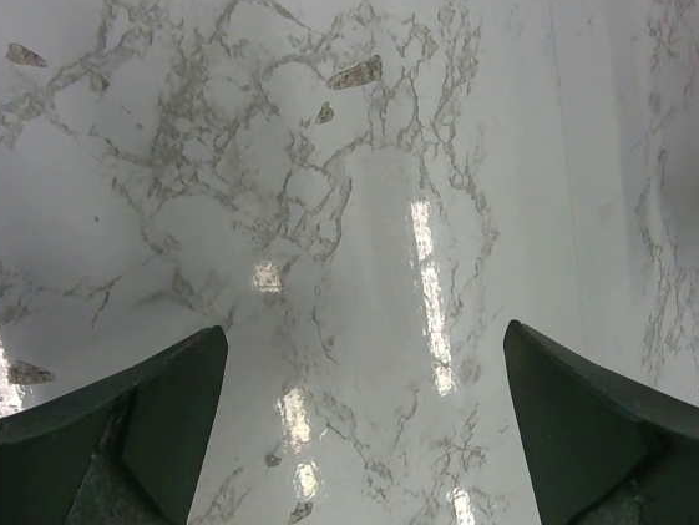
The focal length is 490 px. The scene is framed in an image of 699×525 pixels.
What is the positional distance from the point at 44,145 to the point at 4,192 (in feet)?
0.056

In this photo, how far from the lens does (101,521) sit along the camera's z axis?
81 millimetres

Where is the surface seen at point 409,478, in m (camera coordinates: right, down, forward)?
(0.026, 0.092, 0.205)

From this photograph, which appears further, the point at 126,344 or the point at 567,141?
the point at 567,141

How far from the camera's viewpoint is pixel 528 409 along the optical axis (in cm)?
12.5

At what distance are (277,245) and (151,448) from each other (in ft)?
0.296

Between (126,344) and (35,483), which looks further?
(126,344)

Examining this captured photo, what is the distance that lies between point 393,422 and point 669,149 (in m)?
0.234

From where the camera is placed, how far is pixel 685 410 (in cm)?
8.1

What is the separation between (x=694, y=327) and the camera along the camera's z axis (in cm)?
30.3

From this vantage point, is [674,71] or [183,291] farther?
[674,71]

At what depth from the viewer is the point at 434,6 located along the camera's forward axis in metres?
0.204

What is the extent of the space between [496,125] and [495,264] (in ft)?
0.209

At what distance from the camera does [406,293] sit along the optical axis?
0.202m

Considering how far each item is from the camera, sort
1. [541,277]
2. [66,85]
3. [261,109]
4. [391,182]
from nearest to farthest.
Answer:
[66,85] < [261,109] < [391,182] < [541,277]

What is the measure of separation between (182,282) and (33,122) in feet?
0.202

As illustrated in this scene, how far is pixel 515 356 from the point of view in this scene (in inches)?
5.43

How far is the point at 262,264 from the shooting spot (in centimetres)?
17.4

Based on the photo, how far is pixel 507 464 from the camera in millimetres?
231

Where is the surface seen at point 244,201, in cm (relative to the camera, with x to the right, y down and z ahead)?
(-3.6, -2.1, 17.1)

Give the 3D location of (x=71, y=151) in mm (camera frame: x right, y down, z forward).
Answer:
(-82, -33, 147)

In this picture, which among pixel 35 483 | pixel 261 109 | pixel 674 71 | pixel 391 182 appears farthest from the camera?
pixel 674 71

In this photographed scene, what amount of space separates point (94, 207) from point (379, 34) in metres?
0.122
